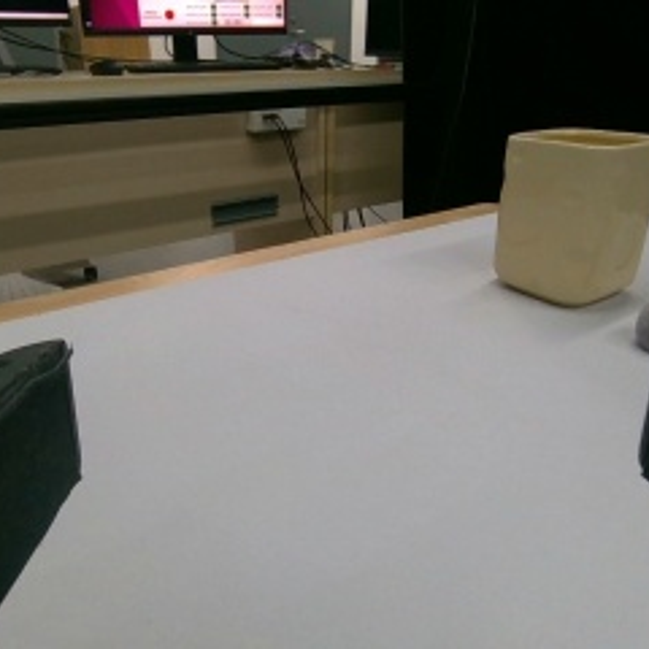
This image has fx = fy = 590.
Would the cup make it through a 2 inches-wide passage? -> No.
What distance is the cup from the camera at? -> Roughly 14.4 inches.
